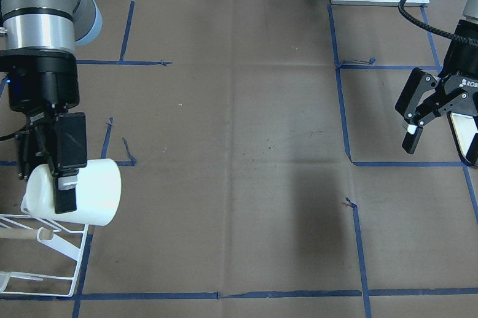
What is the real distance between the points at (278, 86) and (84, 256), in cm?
50.2
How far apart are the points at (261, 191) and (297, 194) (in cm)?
7.0
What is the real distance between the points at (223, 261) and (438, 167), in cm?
46.6
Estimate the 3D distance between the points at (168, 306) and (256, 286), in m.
0.152
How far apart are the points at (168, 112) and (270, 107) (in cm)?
21.7
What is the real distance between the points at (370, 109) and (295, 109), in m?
0.167
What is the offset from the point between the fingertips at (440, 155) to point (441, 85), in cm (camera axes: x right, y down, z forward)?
-1.6, -8.9, -4.4
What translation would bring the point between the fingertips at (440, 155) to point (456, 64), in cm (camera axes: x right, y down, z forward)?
-0.4, -11.2, -5.7
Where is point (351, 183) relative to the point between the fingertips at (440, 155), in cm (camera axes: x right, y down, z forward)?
-5.3, 9.3, 29.5
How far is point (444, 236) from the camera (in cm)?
80.1
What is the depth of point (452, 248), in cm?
79.5
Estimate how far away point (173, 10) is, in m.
1.039
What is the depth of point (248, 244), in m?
0.777
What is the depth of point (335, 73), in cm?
97.8
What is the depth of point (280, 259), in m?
0.769
